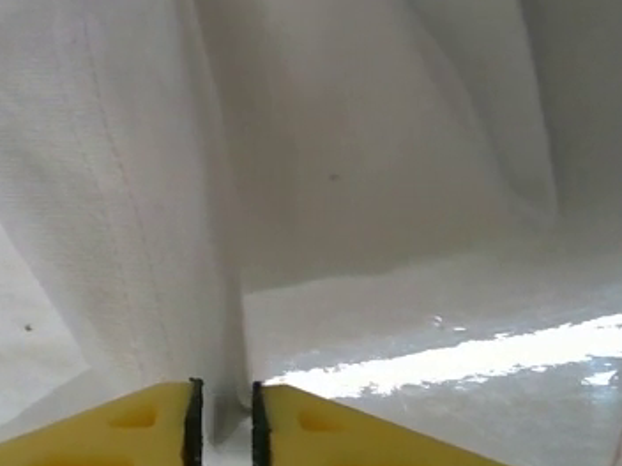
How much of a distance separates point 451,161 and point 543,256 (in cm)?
1.9

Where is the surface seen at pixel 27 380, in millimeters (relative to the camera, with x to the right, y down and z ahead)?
(-64, 33, 152)

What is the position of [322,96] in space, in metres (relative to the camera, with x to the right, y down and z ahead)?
(0.002, -0.021, 0.108)

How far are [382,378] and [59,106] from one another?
7.5 cm

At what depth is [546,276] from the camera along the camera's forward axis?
10.8cm

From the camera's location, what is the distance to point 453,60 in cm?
9.9

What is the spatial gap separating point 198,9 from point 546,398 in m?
0.082

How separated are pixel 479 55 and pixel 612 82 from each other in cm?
1.7

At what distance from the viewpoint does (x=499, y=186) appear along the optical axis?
10.5cm

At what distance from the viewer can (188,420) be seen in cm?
8.1

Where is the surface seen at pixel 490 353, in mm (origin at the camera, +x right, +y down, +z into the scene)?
(28, 19, 117)

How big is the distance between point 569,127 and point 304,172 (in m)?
0.040

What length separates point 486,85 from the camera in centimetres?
9.9

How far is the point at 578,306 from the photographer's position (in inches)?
4.26

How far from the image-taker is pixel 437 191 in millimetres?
109

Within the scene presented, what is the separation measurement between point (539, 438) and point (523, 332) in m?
0.020

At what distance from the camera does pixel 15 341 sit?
14.8cm

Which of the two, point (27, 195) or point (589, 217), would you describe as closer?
point (589, 217)

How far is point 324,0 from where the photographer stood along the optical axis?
0.330 ft

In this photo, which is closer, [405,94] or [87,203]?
[405,94]

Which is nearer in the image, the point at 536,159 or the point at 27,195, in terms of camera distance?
the point at 536,159
